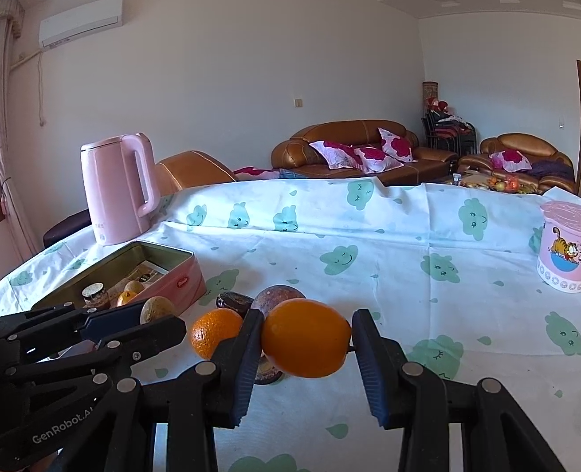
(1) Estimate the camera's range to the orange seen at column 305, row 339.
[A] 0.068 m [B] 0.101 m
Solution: B
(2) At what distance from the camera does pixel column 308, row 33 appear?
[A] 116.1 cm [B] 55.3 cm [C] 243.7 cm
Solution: C
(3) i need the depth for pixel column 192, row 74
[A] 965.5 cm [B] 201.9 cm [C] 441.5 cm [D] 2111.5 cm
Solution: B
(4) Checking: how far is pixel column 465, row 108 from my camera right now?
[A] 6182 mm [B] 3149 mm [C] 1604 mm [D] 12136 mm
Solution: B
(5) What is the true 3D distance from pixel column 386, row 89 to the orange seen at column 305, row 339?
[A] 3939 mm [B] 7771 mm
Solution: A
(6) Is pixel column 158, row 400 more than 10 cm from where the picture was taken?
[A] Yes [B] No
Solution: B
